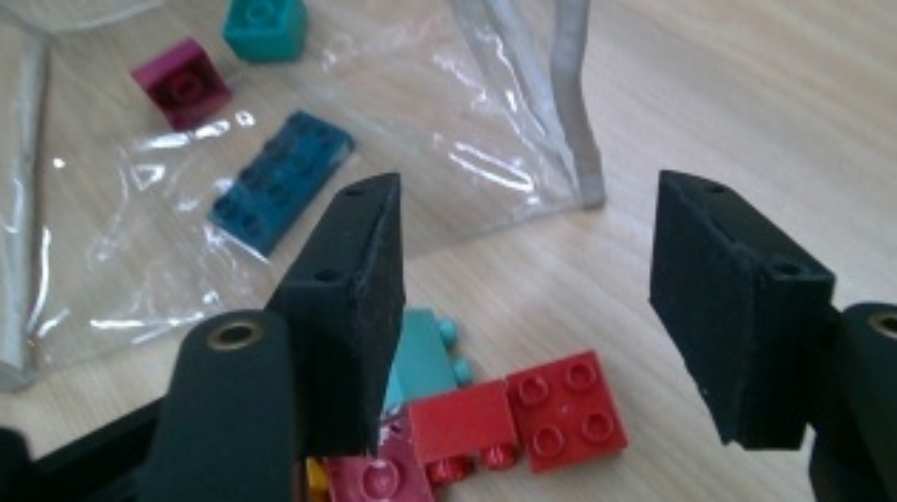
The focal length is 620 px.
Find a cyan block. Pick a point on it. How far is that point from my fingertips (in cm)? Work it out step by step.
Where the fingertips would meet: at (527, 212), depth ≈ 11.2 cm
Cyan block: at (268, 12), depth ≈ 29.8 cm
Ahead = object depth - fingertip depth = 29.8 - 11.2 = 18.6 cm
Right of the fingertips ≈ -11.1 cm
Down from the fingertips ≈ -8.6 cm
Distance = √(ahead² + right² + down²) = √(18.6² + (-11.1)² + (-8.6)²) = 23.3 cm
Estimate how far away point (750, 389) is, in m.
0.073
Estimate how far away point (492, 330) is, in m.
0.231
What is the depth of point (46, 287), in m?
0.261
